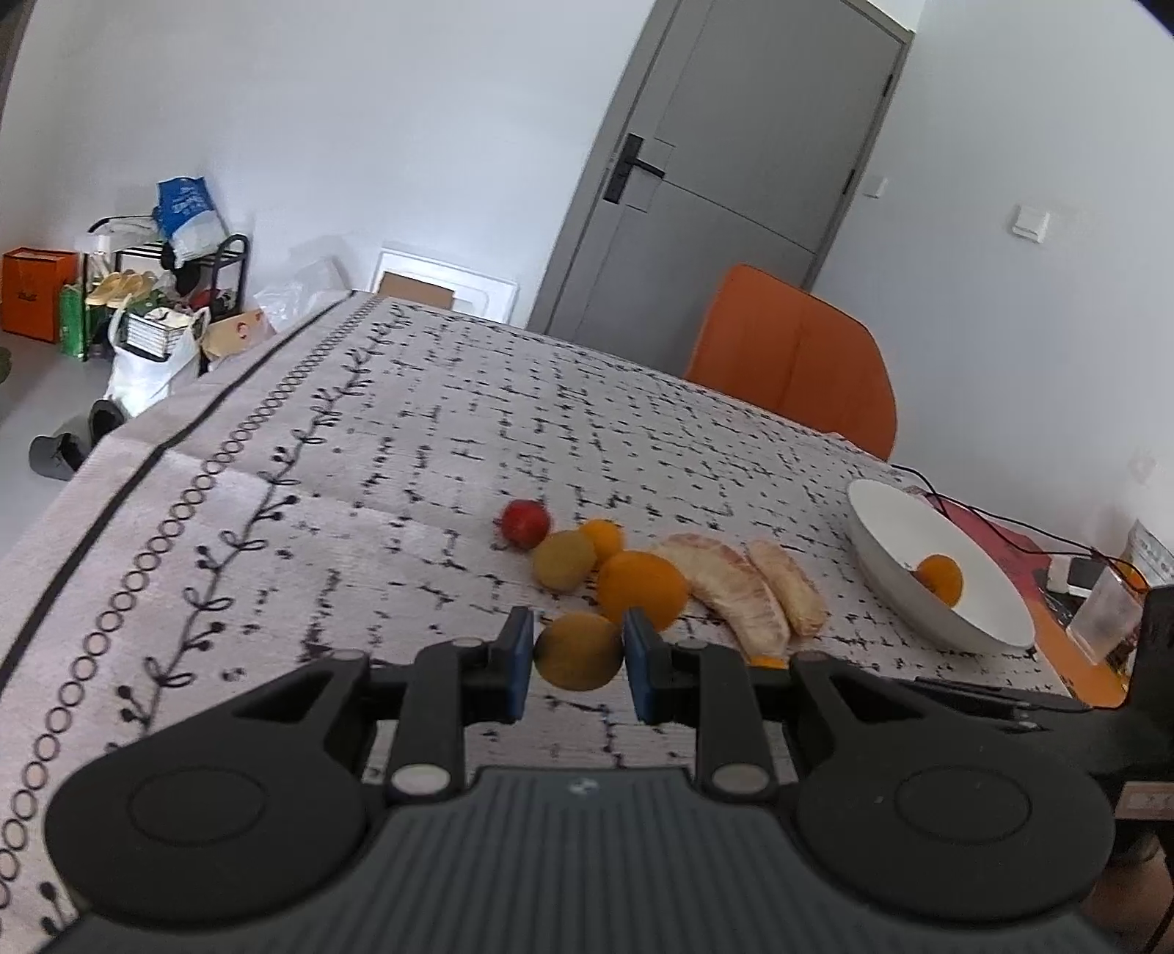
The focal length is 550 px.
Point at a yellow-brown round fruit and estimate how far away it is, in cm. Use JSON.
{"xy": [578, 651], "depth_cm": 13.2}
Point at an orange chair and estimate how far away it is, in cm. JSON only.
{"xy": [795, 360], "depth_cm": 90.1}
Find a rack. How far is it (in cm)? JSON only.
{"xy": [227, 258], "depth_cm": 135.5}
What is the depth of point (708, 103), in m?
1.369
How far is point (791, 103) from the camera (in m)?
1.371
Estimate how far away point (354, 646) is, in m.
0.171
